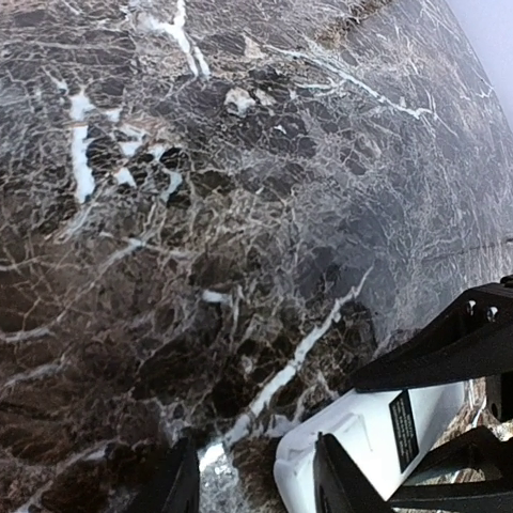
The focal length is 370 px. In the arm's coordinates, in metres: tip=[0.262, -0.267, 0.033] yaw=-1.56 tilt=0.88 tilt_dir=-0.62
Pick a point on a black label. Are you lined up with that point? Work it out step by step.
Black label: pixel (401, 406)
Spot straight below the gripper: (217, 437)
Offset right in the image ≈ 0.073 m
Offset up in the image ≈ 0.002 m
Image right, in the arm's axes = (cos(yaw), sin(yaw)) = (cos(-1.56), sin(-1.56)) = (0.011, -1.000)
Image up, in the arm's axes = (-sin(yaw), cos(yaw)) = (1.000, 0.011)
Move = offset right * image right + offset up * image up = 0.073 * (0.011, -1.000) + 0.002 * (1.000, 0.011) = (0.003, -0.073) m
New position = tip + move = (0.262, -0.267) + (0.003, -0.073) = (0.265, -0.340) m
Length of the move = sqrt(0.003^2 + (-0.073)^2) = 0.073 m
Lined up (within 0.02 m)? 0.073 >= 0.02, so no
